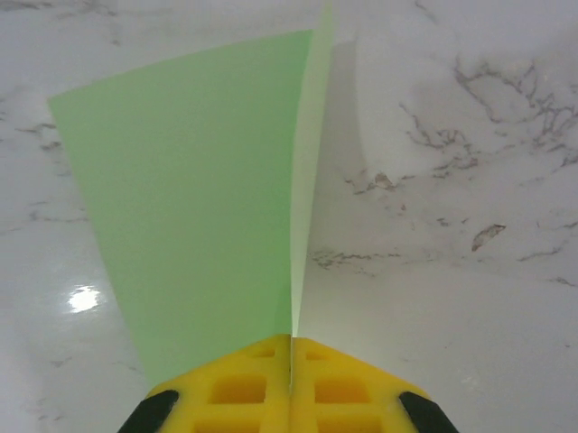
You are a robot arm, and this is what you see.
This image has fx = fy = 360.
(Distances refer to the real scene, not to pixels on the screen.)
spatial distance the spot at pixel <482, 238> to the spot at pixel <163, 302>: 11.5 cm.
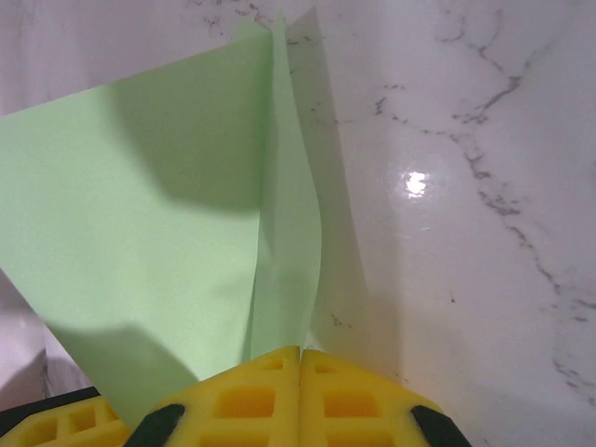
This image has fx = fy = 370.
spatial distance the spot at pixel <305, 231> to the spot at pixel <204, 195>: 3.1 cm.
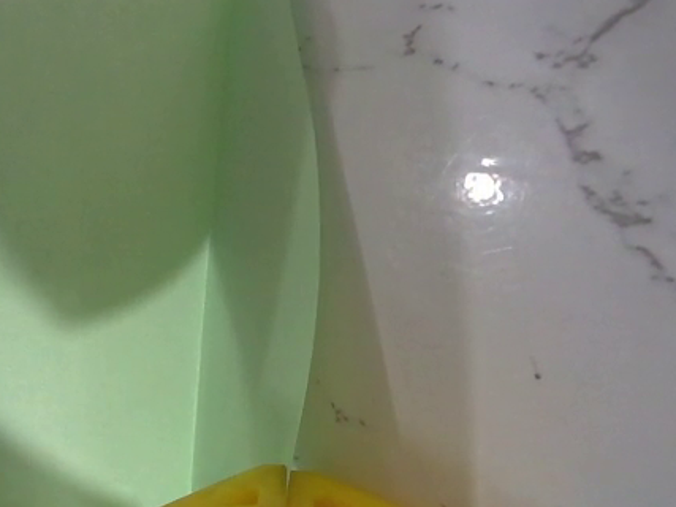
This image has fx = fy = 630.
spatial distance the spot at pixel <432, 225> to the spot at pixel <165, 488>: 7.0 cm.
